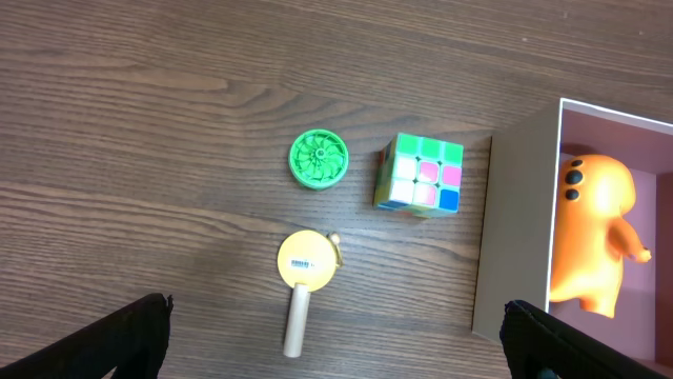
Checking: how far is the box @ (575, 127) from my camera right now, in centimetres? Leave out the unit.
28.7
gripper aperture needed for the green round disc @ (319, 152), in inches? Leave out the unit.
2.0
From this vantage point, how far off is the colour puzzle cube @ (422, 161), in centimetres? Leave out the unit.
27.0
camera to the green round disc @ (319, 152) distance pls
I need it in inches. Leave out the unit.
11.6
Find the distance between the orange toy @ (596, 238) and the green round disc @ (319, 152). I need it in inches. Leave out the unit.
9.3
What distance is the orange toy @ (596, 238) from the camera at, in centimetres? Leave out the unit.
27.2
